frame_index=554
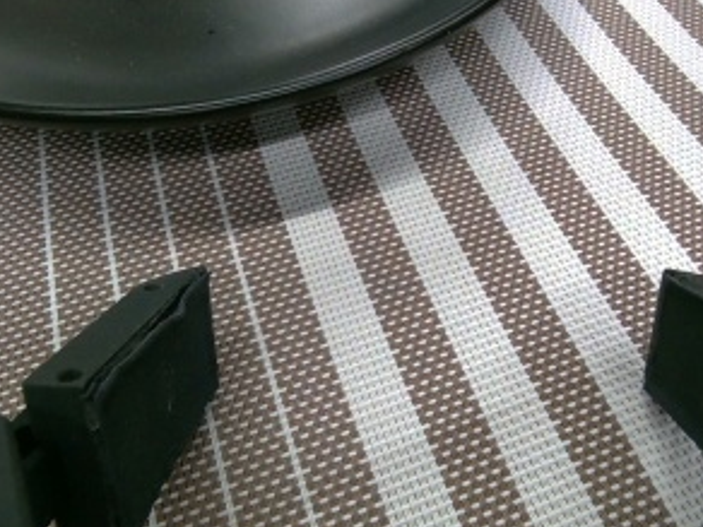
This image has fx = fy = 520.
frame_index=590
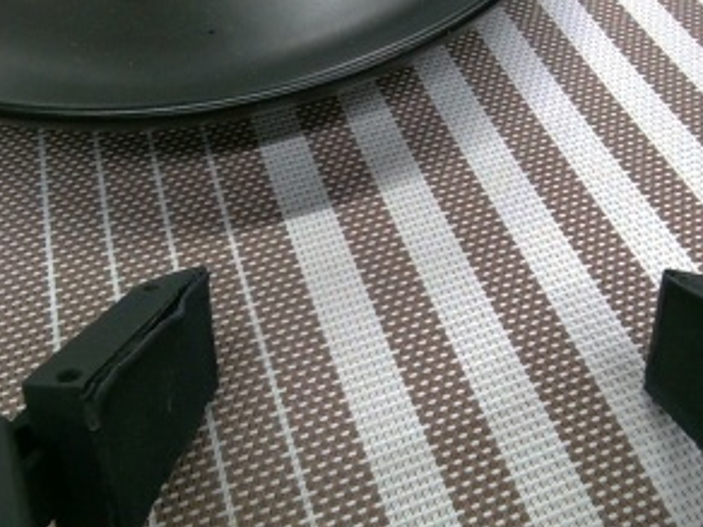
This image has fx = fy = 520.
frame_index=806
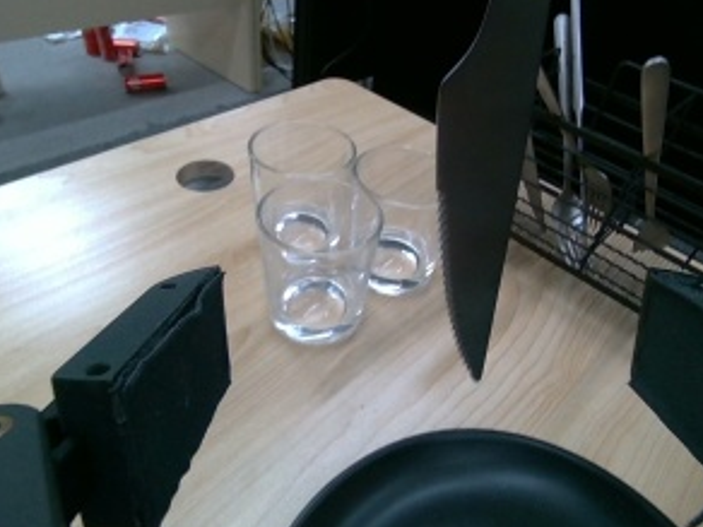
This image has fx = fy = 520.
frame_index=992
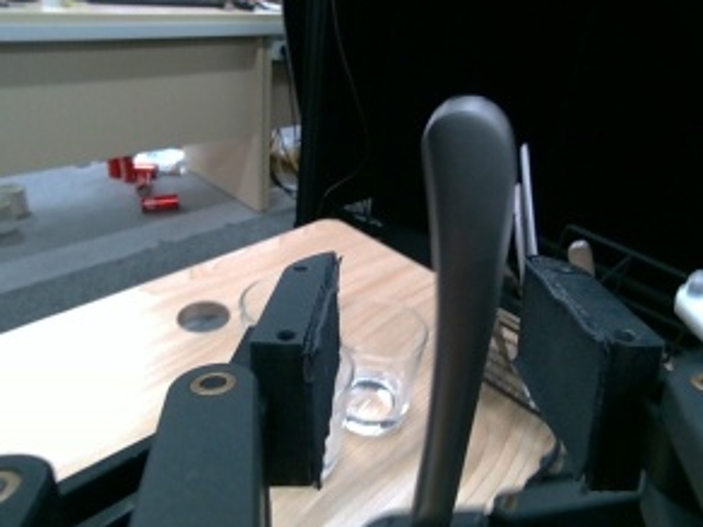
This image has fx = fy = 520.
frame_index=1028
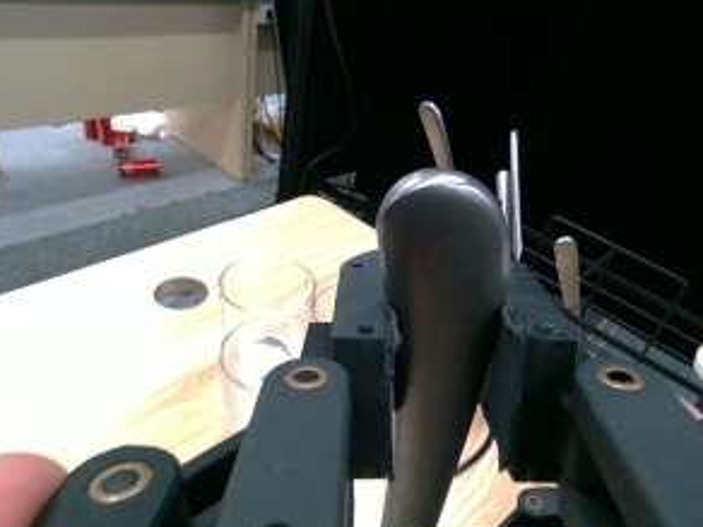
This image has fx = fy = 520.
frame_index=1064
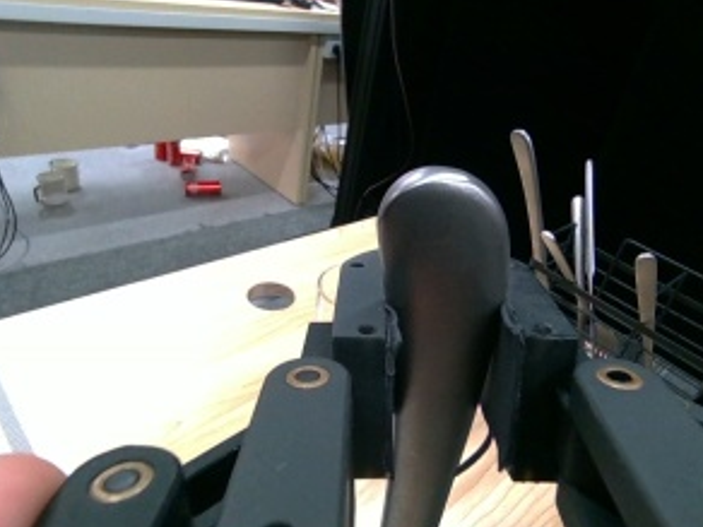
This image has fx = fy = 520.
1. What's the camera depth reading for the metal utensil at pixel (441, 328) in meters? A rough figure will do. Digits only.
0.09
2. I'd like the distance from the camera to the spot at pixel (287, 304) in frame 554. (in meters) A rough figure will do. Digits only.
0.11
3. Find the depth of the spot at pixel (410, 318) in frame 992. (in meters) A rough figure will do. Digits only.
0.41
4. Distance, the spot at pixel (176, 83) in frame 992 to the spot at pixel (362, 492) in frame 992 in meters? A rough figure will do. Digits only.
1.62
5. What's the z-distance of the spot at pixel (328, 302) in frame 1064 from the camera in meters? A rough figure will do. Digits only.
0.42
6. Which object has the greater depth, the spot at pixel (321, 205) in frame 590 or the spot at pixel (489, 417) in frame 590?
spot at pixel (321, 205) in frame 590
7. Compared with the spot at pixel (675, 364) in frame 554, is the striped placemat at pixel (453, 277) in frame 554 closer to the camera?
No
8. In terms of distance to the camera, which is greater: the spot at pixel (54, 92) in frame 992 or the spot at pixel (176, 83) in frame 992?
spot at pixel (176, 83) in frame 992
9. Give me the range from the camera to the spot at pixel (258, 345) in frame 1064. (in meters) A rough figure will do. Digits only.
0.49
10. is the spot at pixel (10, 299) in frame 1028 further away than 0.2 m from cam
Yes
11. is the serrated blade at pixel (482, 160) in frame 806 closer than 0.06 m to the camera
No
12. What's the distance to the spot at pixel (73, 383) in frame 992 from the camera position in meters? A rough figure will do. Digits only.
0.43
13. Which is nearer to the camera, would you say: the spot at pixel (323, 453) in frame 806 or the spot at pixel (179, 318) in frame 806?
spot at pixel (179, 318) in frame 806
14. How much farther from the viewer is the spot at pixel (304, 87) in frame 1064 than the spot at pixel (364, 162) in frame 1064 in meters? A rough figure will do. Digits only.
0.27
